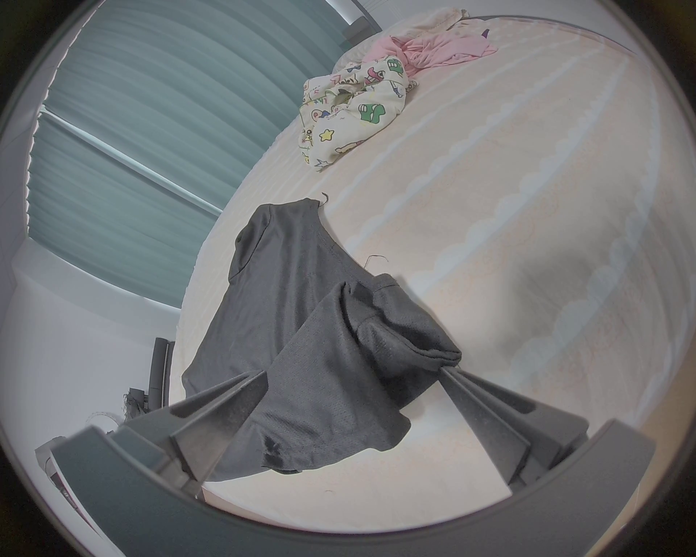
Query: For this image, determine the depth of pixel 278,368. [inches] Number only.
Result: 5.9
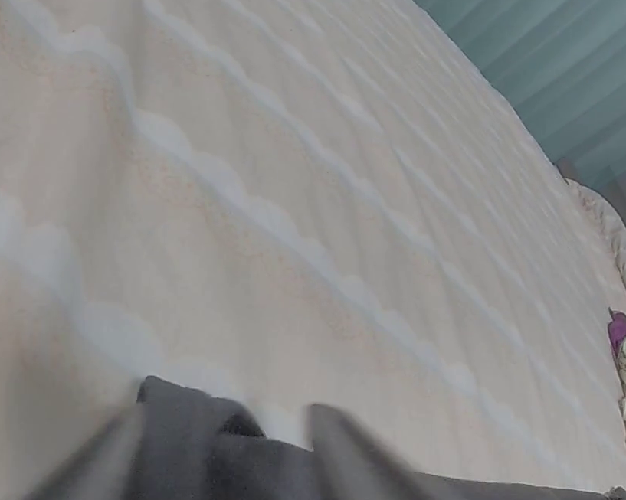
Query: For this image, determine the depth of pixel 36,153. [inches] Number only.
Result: 3.9
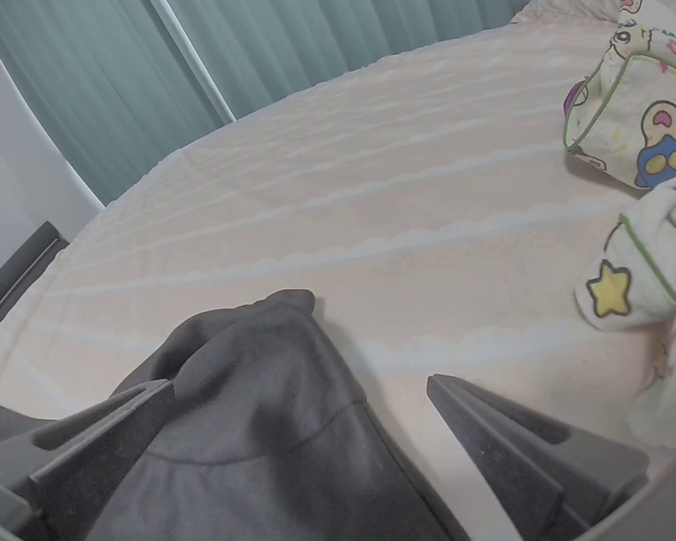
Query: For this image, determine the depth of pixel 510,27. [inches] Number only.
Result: 22.8
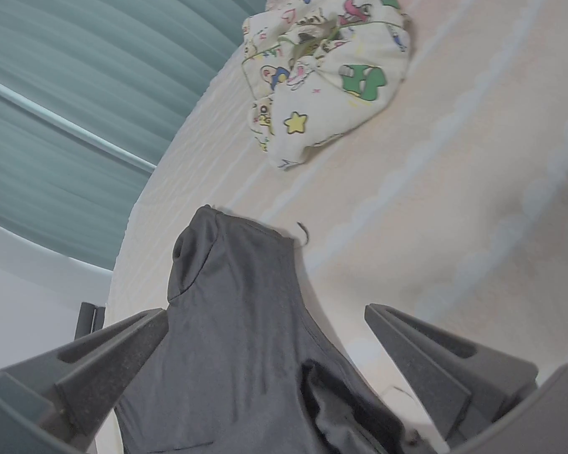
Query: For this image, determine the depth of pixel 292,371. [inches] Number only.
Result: 6.0
